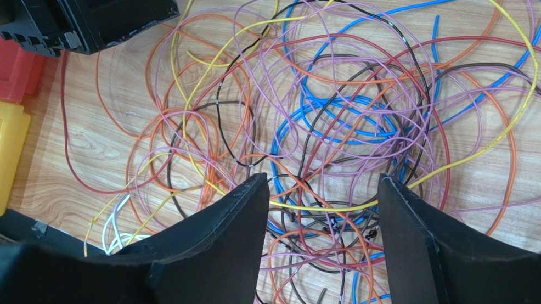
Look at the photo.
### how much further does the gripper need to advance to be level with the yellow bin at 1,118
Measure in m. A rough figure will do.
That'd be 0.13 m.

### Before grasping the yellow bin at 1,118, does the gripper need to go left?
yes

